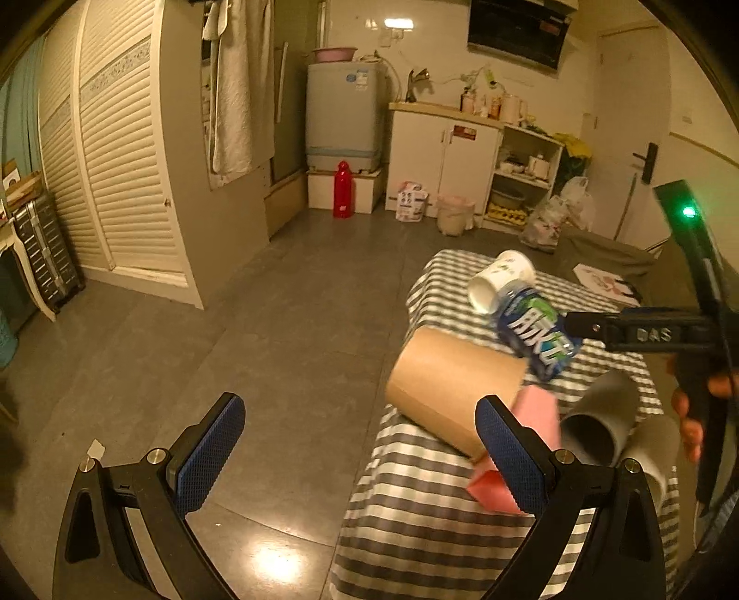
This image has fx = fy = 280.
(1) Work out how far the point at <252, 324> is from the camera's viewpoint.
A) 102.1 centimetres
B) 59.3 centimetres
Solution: A) 102.1 centimetres
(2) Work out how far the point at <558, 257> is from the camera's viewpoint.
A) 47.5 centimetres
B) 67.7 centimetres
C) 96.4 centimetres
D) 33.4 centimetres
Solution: C) 96.4 centimetres
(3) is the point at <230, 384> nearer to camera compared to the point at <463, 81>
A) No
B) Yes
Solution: B) Yes
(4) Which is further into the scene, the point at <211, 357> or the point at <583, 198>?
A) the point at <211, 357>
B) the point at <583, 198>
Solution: B) the point at <583, 198>
